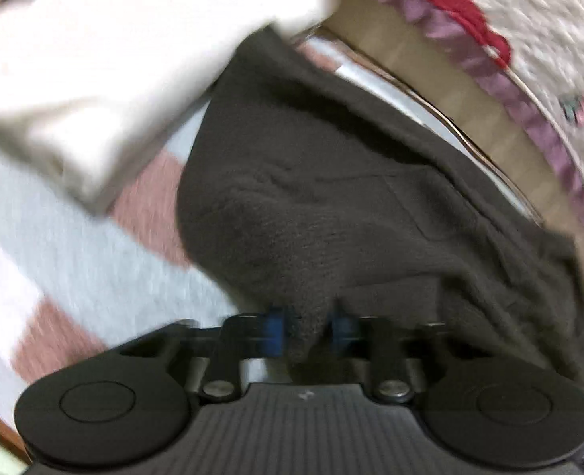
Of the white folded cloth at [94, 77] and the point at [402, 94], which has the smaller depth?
white folded cloth at [94, 77]
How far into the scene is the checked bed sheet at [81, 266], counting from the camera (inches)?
5.5
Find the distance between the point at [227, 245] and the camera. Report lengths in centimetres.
15.8
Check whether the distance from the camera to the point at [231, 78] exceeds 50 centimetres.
no
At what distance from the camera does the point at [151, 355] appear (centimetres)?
7.8
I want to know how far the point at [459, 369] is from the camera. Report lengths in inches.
2.4
